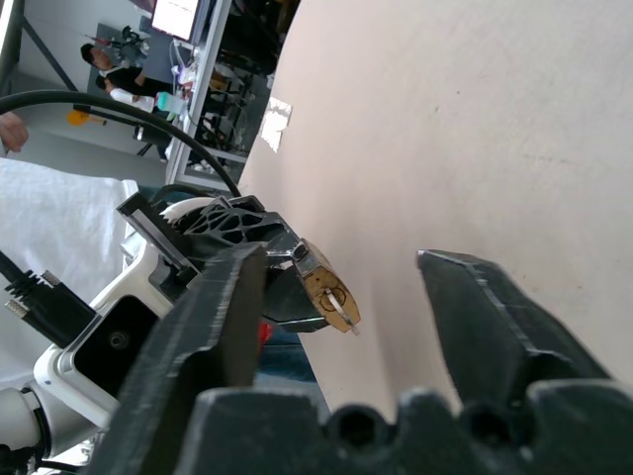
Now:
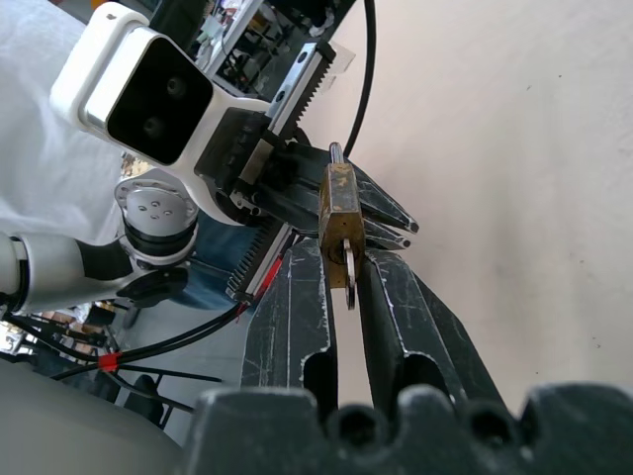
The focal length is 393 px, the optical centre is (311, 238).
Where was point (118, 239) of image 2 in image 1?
hidden
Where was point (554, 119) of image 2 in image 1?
[464, 133]
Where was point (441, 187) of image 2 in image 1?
[390, 222]
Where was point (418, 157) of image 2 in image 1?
[365, 196]
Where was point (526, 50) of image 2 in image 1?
[425, 70]
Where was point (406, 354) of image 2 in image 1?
on the gripper
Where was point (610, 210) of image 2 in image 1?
[532, 215]
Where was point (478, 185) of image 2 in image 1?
[419, 214]
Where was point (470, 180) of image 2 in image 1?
[411, 210]
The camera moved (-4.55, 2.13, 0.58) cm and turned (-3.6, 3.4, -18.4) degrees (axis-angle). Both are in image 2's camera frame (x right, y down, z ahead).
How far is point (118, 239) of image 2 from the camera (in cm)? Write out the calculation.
In image 1: hidden, so can't triangulate
Depth ≈ 34.1 cm
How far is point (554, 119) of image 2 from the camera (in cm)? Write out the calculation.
In image 1: (464, 133)
Lens distortion: small
Corrected for the turn = (464, 133) rotated by (3.6, -3.4, 18.4) degrees = (469, 159)
Disparity in x = 469 - 554 = -85 px
Pixels from centre = 469 - 311 = 158 px
Depth = (focal length · move right - pixels from centre · move ahead) / disparity = (393 · (-4.55) - 158 · 0.58) / (-85) = (-1788.15 - 91.64) / (-85) = -1879.79 / (-85) = 22.1 cm
